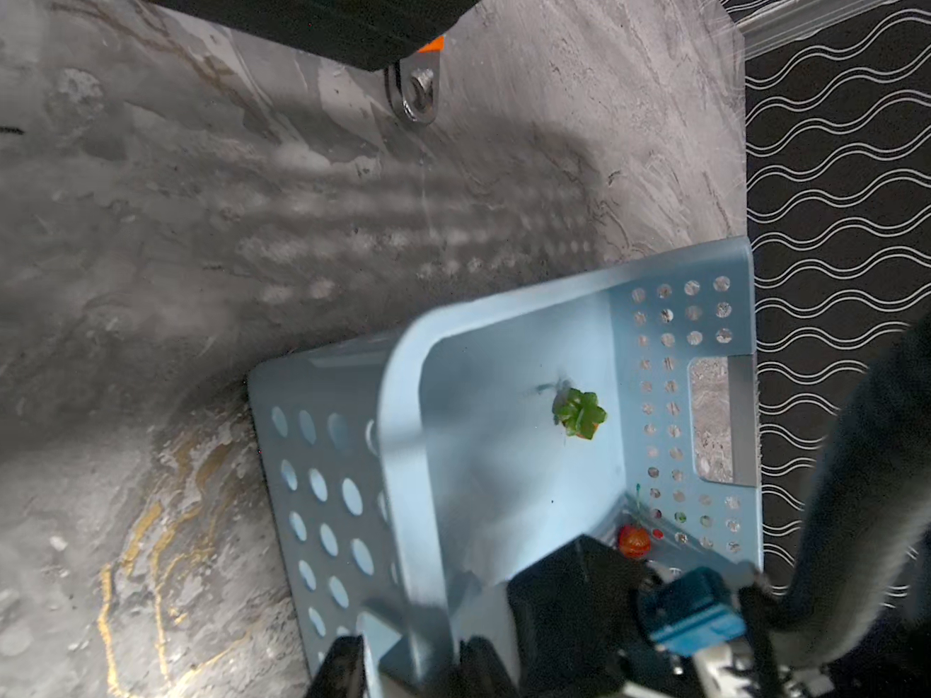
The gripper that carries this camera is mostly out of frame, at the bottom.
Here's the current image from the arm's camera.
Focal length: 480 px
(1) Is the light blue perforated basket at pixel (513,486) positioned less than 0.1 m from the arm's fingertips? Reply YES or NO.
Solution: NO
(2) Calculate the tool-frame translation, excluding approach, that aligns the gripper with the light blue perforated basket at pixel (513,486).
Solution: 0.050 m right and 0.061 m down
